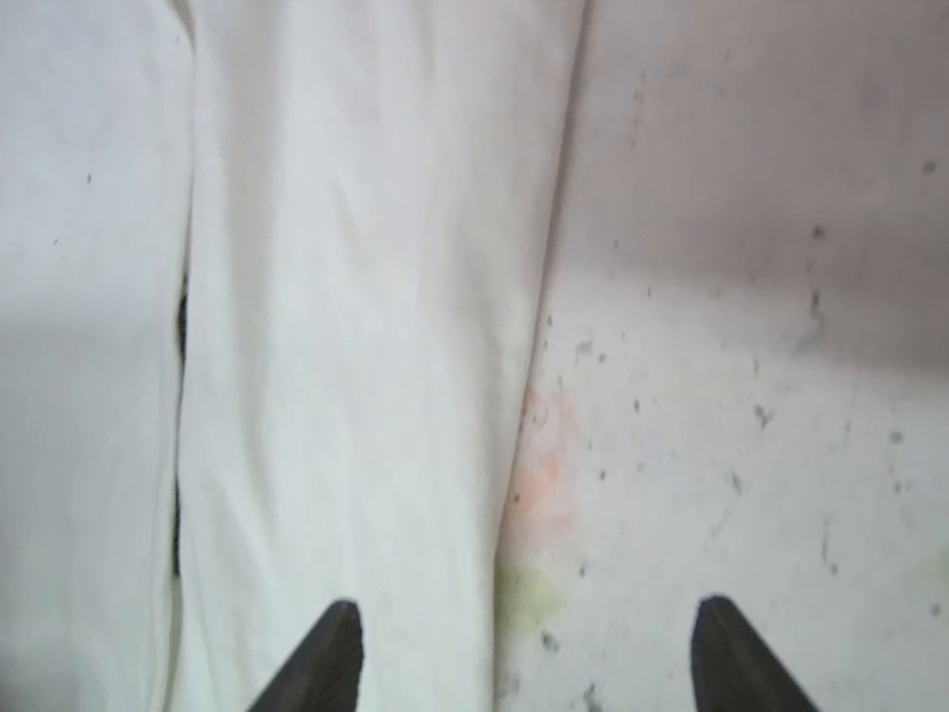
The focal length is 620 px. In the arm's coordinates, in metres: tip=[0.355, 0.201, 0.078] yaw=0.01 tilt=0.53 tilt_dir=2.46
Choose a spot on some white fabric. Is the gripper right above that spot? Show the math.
White fabric: pixel (321, 50)
Going straight down, the gripper lands at: (628, 461)
Error right in the image ≈ -0.088 m
Error up in the image ≈ 0.098 m
Image right, in the arm's axes = (cos(yaw), sin(yaw)) = (cos(0.01), sin(0.01)) = (1.000, 0.010)
Image up, in the arm's axes = (-sin(yaw), cos(yaw)) = (-0.010, 1.000)
Move = error right × image right + error up × image up = -0.088 × (1.000, 0.010) + 0.098 × (-0.010, 1.000) = (-0.089, 0.097) m
New position = tip + move = (0.355, 0.201) + (-0.089, 0.097) = (0.266, 0.298) m
Distance to move = √((-0.089)² + 0.097²) = 0.132 m
Lined up (within 0.02 m)? 0.132 ≥ 0.02, so no
